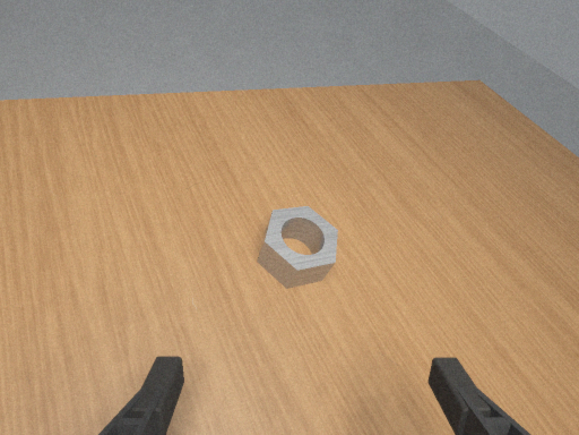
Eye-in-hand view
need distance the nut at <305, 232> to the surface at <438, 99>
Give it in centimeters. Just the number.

29.2

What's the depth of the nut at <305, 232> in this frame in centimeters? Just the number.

19.4

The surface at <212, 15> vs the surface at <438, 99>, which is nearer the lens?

surface at <438, 99>

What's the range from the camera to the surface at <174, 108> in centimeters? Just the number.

24.6

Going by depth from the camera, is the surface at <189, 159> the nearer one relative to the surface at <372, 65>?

Yes

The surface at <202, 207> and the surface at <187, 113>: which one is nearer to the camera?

surface at <202, 207>

